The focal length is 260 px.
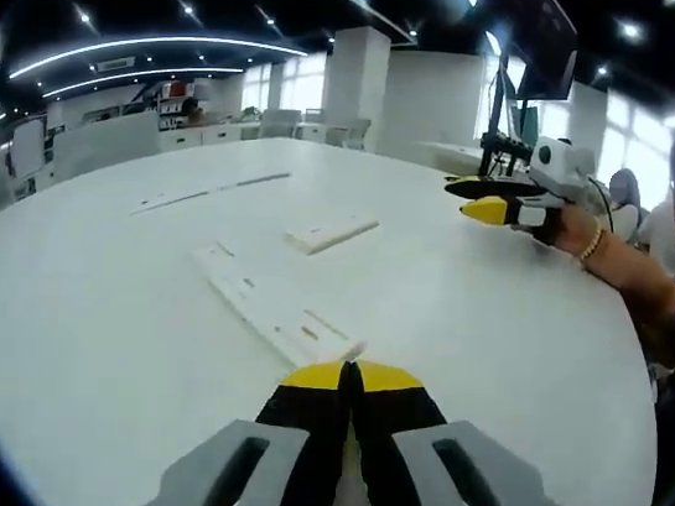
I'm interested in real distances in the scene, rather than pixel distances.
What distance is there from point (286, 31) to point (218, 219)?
540.2 cm

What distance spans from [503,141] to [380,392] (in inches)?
33.17

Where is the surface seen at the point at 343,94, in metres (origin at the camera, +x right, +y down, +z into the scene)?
(0.080, -2.566, 3.683)

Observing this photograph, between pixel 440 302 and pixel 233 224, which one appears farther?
pixel 233 224

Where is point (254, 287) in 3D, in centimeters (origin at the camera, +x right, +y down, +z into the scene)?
(-5.8, 2.4, 17.6)

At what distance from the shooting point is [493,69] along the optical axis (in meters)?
3.010

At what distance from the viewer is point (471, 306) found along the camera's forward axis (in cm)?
17.7

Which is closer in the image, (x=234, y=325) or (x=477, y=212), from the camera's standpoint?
(x=234, y=325)

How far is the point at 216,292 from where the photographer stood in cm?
16.5

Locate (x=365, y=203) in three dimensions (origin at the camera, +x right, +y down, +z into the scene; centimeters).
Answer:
(4.1, -7.1, 36.8)

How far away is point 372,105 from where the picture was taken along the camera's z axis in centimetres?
376.7

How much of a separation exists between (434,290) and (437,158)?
85.98 inches

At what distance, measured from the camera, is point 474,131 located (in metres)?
3.634

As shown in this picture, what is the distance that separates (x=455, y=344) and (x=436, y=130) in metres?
4.787

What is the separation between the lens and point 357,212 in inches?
12.85

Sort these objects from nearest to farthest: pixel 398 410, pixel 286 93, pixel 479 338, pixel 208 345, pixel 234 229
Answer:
1. pixel 398 410
2. pixel 208 345
3. pixel 479 338
4. pixel 234 229
5. pixel 286 93

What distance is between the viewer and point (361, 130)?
3.385m

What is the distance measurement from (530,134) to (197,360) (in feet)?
5.563

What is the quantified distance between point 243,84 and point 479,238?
7.269 meters

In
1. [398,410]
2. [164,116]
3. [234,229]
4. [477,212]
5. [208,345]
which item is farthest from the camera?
[164,116]

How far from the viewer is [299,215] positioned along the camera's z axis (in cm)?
29.9

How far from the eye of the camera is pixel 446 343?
0.144 metres
